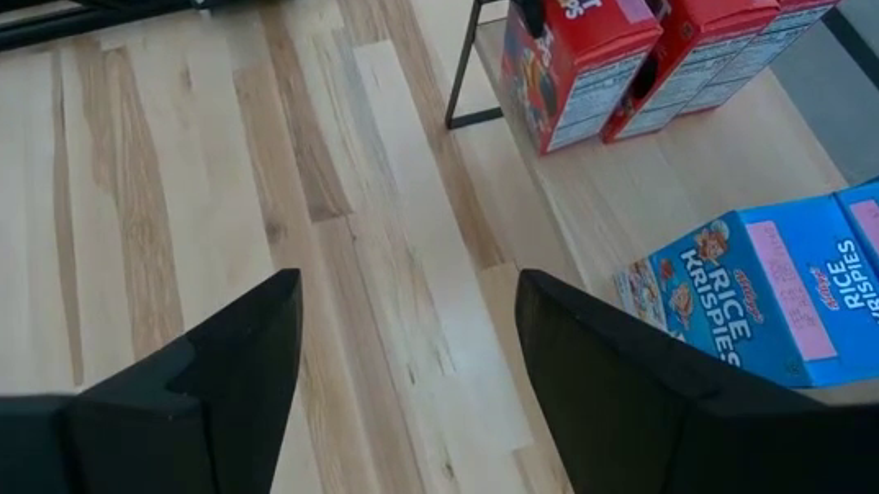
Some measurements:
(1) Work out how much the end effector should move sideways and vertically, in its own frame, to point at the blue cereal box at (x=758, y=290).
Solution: Right 14.9 cm; down 5.2 cm.
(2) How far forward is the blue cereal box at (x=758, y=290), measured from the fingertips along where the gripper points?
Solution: 9.0 cm.
